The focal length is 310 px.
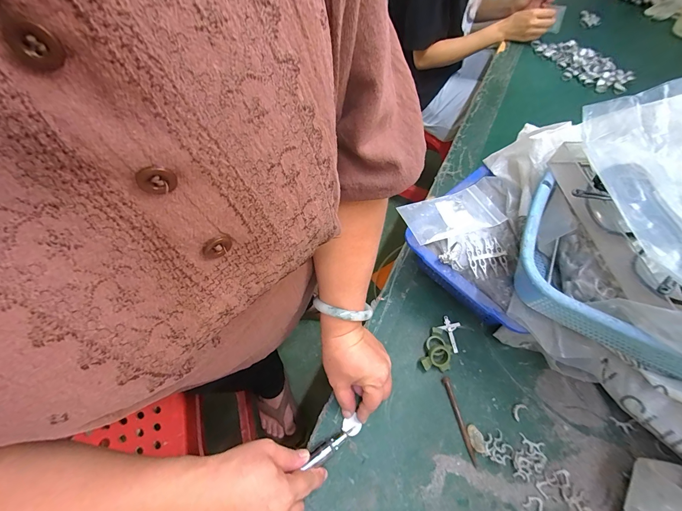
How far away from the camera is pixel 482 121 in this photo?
66.3 centimetres

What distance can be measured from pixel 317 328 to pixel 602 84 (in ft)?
3.521

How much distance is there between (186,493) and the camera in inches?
9.54

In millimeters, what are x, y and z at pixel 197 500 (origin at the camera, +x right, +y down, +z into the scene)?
(-114, 194, 242)

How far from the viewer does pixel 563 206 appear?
336mm

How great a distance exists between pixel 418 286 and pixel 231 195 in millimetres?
377

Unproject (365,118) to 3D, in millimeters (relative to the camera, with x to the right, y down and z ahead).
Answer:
(16, -87, 194)

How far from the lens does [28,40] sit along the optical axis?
0.275ft

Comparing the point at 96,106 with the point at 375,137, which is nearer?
the point at 96,106

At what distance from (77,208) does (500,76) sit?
0.943 meters

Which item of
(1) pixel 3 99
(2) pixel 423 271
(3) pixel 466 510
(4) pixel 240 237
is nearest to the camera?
(1) pixel 3 99

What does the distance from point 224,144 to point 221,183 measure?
1.5 cm

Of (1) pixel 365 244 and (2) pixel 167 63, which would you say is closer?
(2) pixel 167 63

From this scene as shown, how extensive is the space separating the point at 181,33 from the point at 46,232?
0.082m

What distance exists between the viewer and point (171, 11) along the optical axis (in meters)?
0.093

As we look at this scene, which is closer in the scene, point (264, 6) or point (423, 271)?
point (264, 6)

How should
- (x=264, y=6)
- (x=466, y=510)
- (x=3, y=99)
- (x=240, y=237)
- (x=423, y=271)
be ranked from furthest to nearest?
(x=423, y=271)
(x=466, y=510)
(x=240, y=237)
(x=264, y=6)
(x=3, y=99)

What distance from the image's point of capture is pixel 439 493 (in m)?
0.326

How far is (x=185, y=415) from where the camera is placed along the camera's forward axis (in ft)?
1.947

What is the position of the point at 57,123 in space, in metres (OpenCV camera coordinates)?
(-0.086, -0.040, 0.093)

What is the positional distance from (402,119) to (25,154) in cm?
22.4

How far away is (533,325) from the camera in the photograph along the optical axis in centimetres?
33.1

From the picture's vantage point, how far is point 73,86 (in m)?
0.094
